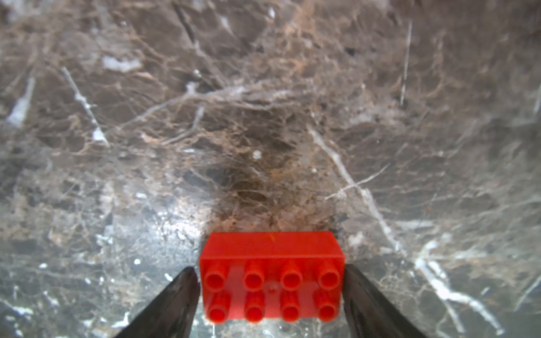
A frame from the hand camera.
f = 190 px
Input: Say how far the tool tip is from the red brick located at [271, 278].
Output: ~1.2 centimeters
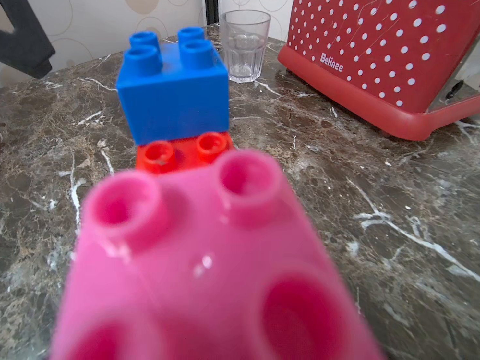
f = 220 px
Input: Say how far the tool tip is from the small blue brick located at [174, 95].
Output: ~7.8 centimeters
